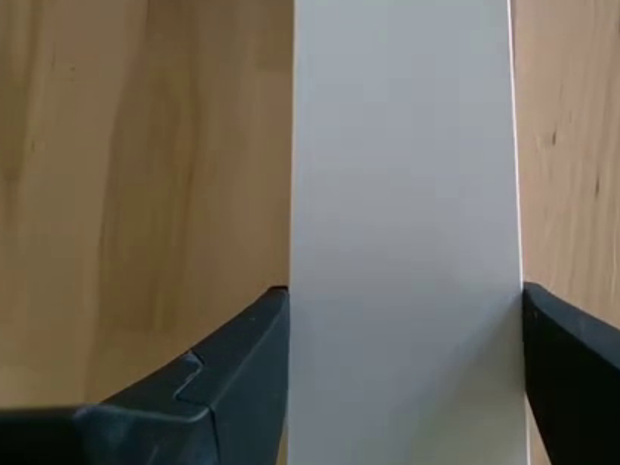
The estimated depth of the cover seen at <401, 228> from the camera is 9.6 cm.
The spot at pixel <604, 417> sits 6.7 cm from the camera.
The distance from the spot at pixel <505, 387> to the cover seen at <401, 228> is 3.6 cm.
